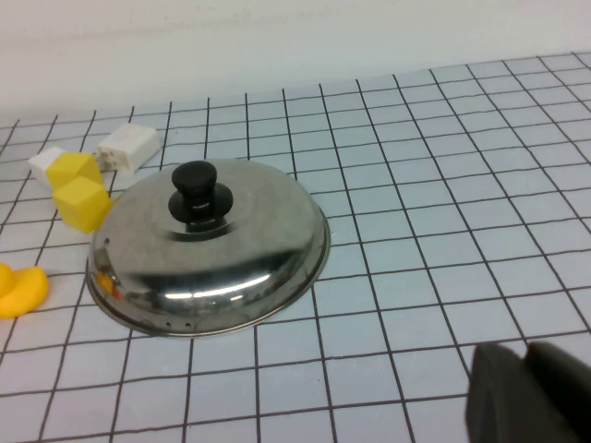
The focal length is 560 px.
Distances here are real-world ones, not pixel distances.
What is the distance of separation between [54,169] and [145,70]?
0.219 m

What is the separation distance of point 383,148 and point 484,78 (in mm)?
205

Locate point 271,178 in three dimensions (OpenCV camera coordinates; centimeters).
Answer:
(-2.2, -5.2, 52.8)

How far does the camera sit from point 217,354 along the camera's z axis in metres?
0.414

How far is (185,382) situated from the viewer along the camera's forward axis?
39.8 cm

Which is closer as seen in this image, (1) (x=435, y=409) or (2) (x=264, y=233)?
(1) (x=435, y=409)

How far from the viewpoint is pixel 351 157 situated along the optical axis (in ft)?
1.981

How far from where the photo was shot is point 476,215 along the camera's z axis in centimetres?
52.1

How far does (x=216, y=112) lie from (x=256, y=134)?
7.9cm

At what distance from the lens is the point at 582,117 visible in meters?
0.639

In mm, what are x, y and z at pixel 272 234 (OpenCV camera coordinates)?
(-17, 1, 460)

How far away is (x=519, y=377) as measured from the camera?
98 mm

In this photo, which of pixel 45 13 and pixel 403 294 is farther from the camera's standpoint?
pixel 45 13

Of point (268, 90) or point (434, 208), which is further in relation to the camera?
point (268, 90)

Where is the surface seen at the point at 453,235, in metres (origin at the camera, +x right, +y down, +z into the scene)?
(0.143, 0.002, 0.501)

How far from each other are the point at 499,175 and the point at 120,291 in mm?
378

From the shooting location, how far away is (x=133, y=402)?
1.275 ft

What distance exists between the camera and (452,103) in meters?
0.678

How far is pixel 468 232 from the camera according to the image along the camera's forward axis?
0.505m

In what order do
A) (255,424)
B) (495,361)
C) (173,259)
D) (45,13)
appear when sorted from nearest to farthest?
(495,361), (255,424), (173,259), (45,13)

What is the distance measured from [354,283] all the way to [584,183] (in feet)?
0.869

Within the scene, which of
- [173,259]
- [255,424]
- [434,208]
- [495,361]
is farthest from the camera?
[434,208]

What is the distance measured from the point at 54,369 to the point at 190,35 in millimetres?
448
